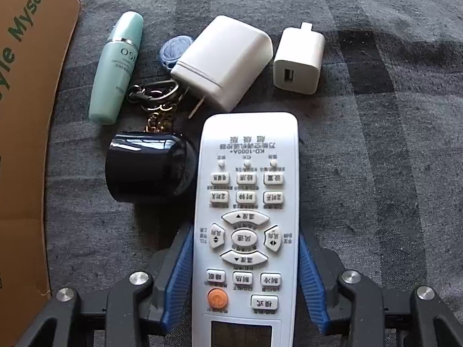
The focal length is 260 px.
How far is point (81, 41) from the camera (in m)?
0.176
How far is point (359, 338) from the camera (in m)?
0.051
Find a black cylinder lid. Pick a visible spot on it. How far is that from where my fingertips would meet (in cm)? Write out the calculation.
Where the fingertips would meet: at (247, 233), depth ≈ 12.9 cm
Black cylinder lid: at (150, 166), depth ≈ 11.0 cm
Ahead = object depth − fingertip depth = 11.0 − 12.9 = -1.9 cm
Right of the fingertips ≈ -4.3 cm
Down from the fingertips ≈ -3.4 cm
Straight-line distance = √(ahead² + right² + down²) = √((-1.9)² + (-4.3)² + (-3.4)²) = 5.8 cm
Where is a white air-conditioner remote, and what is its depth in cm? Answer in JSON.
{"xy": [245, 235], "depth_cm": 10.6}
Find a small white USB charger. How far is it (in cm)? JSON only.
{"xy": [299, 58], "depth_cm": 12.8}
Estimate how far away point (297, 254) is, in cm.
10.3
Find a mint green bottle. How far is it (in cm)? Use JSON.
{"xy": [117, 66], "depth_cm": 14.3}
